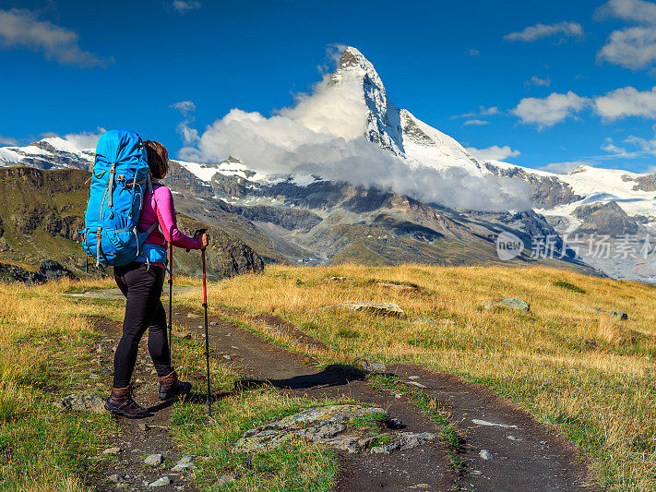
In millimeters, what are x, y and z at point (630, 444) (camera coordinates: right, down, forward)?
(4296, 2818, 6616)

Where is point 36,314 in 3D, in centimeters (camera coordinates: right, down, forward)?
(-821, 193, 1328)

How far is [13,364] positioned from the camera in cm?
803

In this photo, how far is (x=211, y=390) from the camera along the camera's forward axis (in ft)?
29.0

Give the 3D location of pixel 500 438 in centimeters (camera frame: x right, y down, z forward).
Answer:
(255, 286, 691)

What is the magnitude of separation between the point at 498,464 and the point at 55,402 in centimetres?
660

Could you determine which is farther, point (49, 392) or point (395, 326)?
point (395, 326)

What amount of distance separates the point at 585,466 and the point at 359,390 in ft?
14.3

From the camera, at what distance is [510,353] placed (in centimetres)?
1435

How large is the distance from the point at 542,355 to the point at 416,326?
4222 mm

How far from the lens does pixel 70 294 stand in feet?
70.7

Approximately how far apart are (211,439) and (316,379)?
3973mm

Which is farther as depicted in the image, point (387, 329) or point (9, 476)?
point (387, 329)

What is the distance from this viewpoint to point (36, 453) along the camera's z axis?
586 cm

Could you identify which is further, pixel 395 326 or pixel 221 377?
pixel 395 326

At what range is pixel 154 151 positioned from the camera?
25.1 ft

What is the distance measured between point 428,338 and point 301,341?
4327 mm

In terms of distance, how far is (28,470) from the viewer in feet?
17.6

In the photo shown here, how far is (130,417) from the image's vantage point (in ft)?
24.2

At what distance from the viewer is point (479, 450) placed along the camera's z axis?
6.28 metres

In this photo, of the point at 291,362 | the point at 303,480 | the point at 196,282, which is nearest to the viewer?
the point at 303,480

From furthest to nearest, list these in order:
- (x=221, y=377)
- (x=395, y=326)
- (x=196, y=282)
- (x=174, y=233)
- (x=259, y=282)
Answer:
(x=196, y=282)
(x=259, y=282)
(x=395, y=326)
(x=221, y=377)
(x=174, y=233)

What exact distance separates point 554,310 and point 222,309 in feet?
55.4
